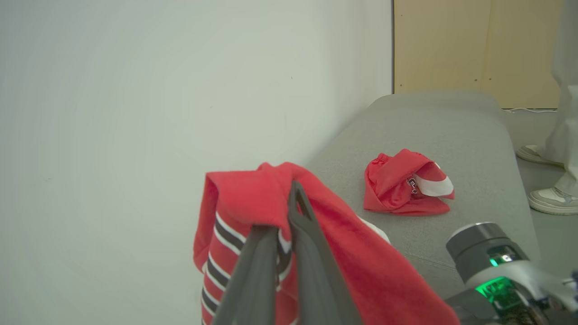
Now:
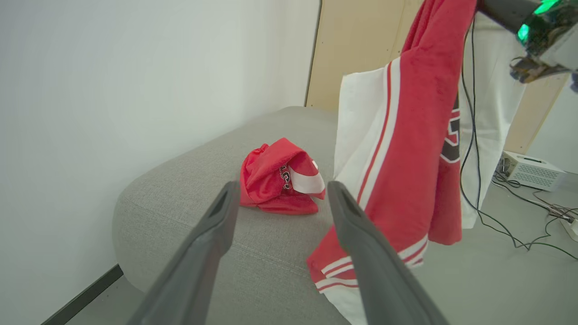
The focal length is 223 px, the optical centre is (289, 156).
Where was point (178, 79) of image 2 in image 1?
[288, 108]
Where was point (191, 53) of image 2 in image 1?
[293, 83]
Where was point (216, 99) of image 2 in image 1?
[316, 113]
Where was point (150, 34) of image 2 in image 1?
[264, 82]
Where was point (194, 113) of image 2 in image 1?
[303, 131]
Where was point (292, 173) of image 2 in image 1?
[419, 180]
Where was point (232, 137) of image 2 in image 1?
[340, 146]
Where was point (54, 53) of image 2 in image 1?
[216, 121]
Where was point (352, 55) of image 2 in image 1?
[440, 17]
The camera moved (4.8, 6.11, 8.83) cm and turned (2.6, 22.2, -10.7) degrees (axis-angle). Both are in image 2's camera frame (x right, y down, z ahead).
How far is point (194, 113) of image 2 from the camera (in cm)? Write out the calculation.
Match in image 1: (303, 131)
Lens distortion: small
With the camera's turn undone = (303, 131) rotated by (-2.6, -22.2, 10.7) degrees = (218, 135)
Parallax in x = 218 − 194 = 24 px
Pixels from centre = 218 − 289 = -71 px
Depth = (focal length × move right − pixels from centre × move ahead) / parallax = (223 × 4.8 − (-71) × 8.83) / 24 = (1070.4 − (-626.93)) / 24 = 1697.33 / 24 = 70.7 cm
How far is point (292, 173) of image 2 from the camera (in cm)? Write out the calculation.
Match in image 1: (419, 180)
Lens distortion: small
With the camera's turn undone = (419, 180) rotated by (-2.6, -22.2, 10.7) degrees = (315, 200)
Parallax in y = 200 − 173 = 27 px
Pixels from centre = 200 − 156 = 44 px
Depth = (focal length × move down − pixels from centre × move ahead) / parallax = (223 × 6.11 − 44 × 8.83) / 27 = (1362.53 − 388.52) / 27 = 974.01 / 27 = 36.1 cm
